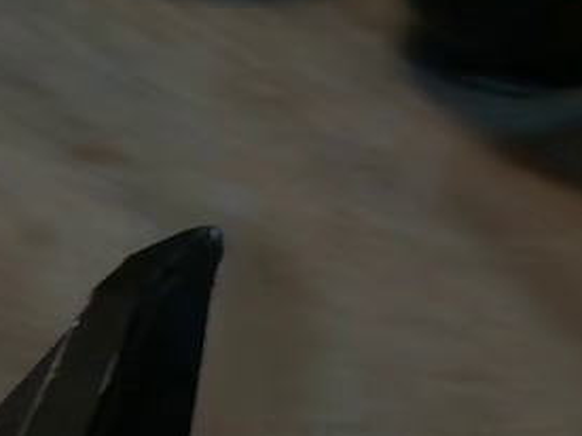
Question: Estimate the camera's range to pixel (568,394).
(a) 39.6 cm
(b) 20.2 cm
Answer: (b) 20.2 cm

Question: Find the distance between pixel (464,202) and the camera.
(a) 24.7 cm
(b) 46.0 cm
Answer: (a) 24.7 cm

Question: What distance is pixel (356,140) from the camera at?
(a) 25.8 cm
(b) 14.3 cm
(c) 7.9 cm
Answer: (a) 25.8 cm

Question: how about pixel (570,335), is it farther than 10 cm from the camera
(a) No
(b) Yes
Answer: (b) Yes

